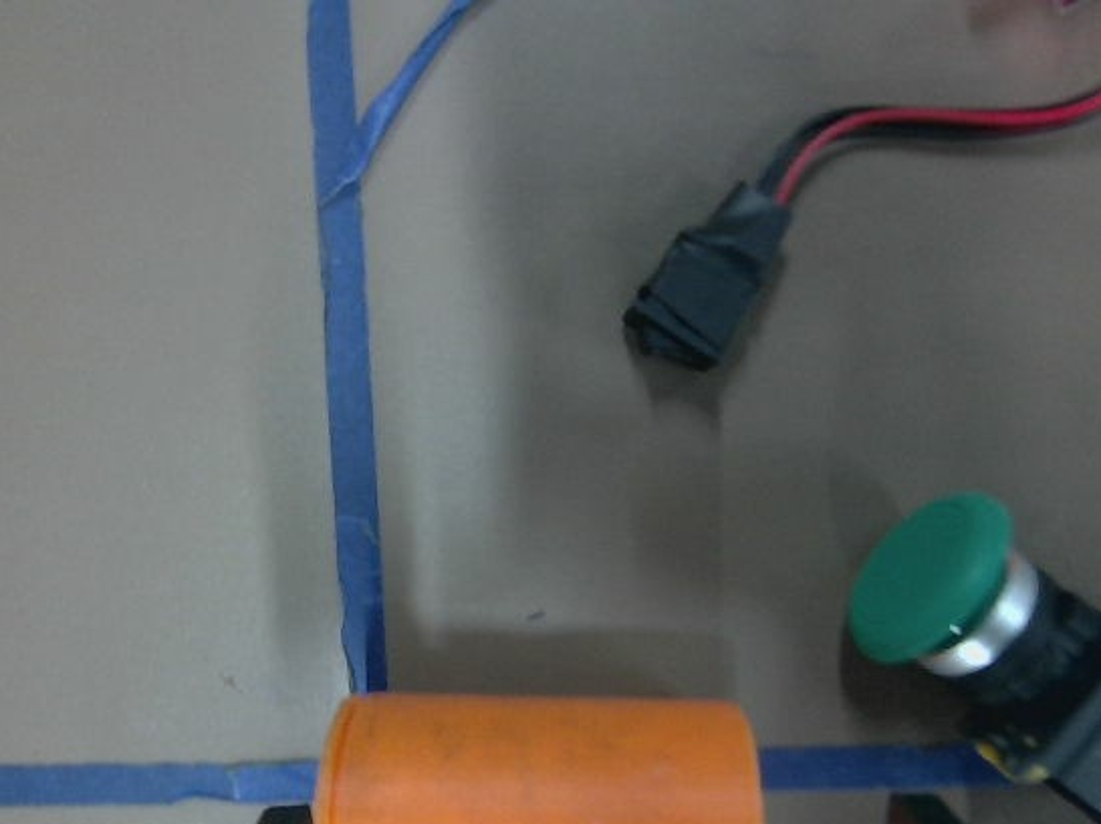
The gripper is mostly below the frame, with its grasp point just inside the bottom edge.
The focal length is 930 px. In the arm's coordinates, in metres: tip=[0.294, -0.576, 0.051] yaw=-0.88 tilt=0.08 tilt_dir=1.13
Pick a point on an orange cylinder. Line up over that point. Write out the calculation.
Orange cylinder: at (541, 818)
Where the gripper would land: (592, 822)
Offset right in the picture ≈ -0.009 m
Offset up in the picture ≈ 0.001 m
Picture right, in the arm's axes = (cos(yaw), sin(yaw)) = (cos(-0.88), sin(-0.88)) = (0.637, -0.771)
Picture up, in the arm's axes = (-sin(yaw), cos(yaw)) = (0.771, 0.637)
Move = offset right × picture right + offset up × picture up = -0.009 × (0.637, -0.771) + 0.001 × (0.771, 0.637) = (-0.005, 0.008) m
Target = tip + move = (0.294, -0.576) + (-0.005, 0.008) = (0.289, -0.568) m
Length of the move = √((-0.005)² + 0.008²) = 0.009 m
Lined up before the move (within 0.02 m)? 0.009 < 0.02, so yes
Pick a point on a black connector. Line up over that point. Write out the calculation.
Black connector: at (706, 303)
Where the gripper would land: (592, 822)
Offset right in the picture ≈ 0.025 m
Offset up in the picture ≈ 0.092 m
Picture right, in the arm's axes = (cos(yaw), sin(yaw)) = (cos(-0.88), sin(-0.88)) = (0.637, -0.771)
Picture up, in the arm's axes = (-sin(yaw), cos(yaw)) = (0.771, 0.637)
Move = offset right × picture right + offset up × picture up = 0.025 × (0.637, -0.771) + 0.092 × (0.771, 0.637) = (0.087, 0.039) m
Target = tip + move = (0.294, -0.576) + (0.087, 0.039) = (0.381, -0.537) m
Length of the move = √(0.087² + 0.039²) = 0.095 m
Lined up before the move (within 0.02 m)? 0.095 ≥ 0.02, so no
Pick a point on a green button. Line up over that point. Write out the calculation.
Green button: at (938, 587)
Where the gripper would land: (592, 822)
Offset right in the picture ≈ 0.065 m
Offset up in the picture ≈ 0.037 m
Picture right, in the arm's axes = (cos(yaw), sin(yaw)) = (cos(-0.88), sin(-0.88)) = (0.637, -0.771)
Picture up, in the arm's axes = (-sin(yaw), cos(yaw)) = (0.771, 0.637)
Move = offset right × picture right + offset up × picture up = 0.065 × (0.637, -0.771) + 0.037 × (0.771, 0.637) = (0.070, -0.027) m
Target = tip + move = (0.294, -0.576) + (0.070, -0.027) = (0.364, -0.603) m
Length of the move = √(0.070² + (-0.027)²) = 0.075 m
Lined up before the move (within 0.02 m)? 0.075 ≥ 0.02, so no
